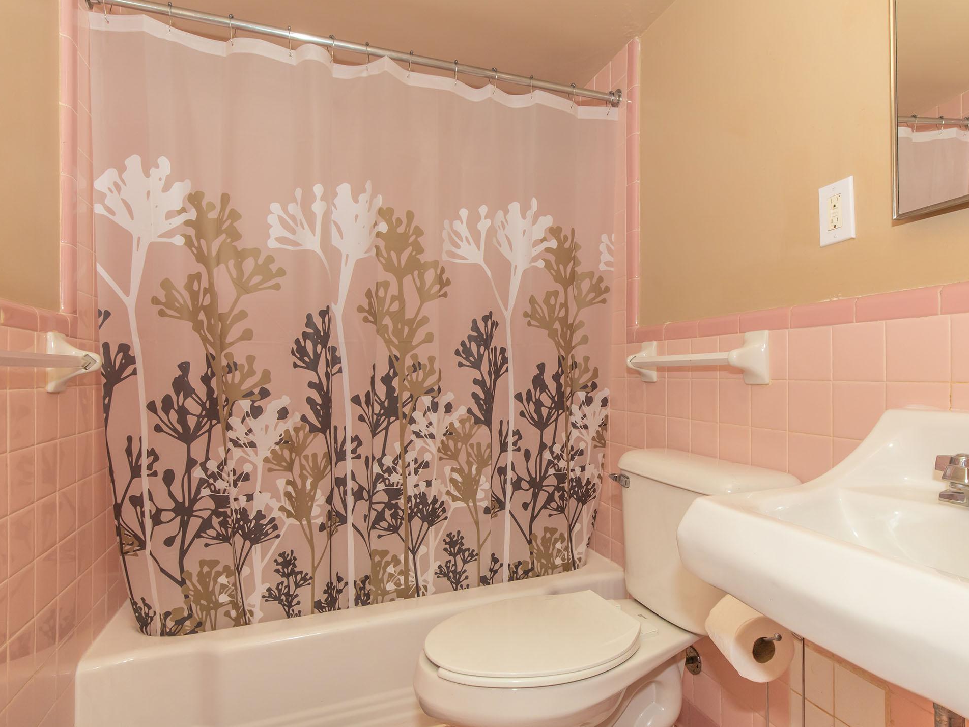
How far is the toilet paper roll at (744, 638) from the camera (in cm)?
99.1
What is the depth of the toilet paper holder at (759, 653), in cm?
104.0
